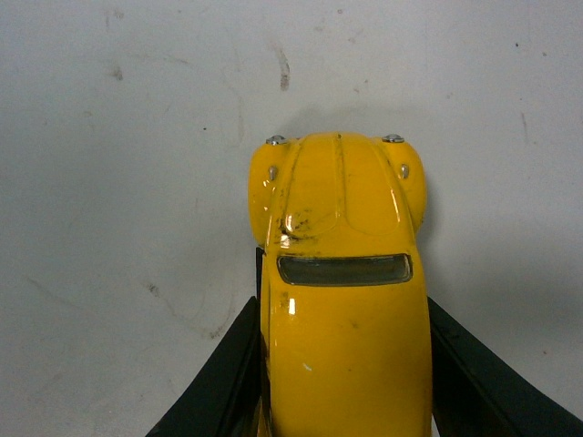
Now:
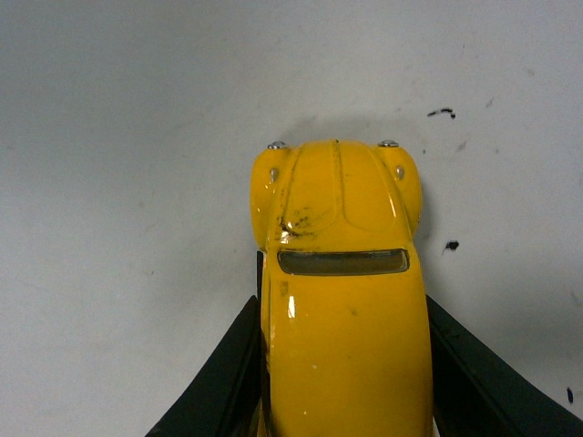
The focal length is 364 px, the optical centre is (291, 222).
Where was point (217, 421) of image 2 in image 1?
on the gripper
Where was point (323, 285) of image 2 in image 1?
moved
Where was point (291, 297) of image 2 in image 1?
moved
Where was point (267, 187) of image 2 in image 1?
moved
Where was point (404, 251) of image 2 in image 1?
moved
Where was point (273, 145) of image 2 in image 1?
moved
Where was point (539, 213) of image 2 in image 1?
out of view
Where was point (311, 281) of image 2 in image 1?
moved
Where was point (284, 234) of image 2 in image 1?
moved
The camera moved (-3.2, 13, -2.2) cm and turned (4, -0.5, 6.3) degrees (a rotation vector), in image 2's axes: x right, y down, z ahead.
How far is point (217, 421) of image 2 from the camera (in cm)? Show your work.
Same point in image 1: it moves with the camera, so can't triangulate
Estimated depth: about 6.0 cm
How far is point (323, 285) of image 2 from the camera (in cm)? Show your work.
Same point in image 1: it moved, so can't triangulate
Estimated depth: about 8.0 cm
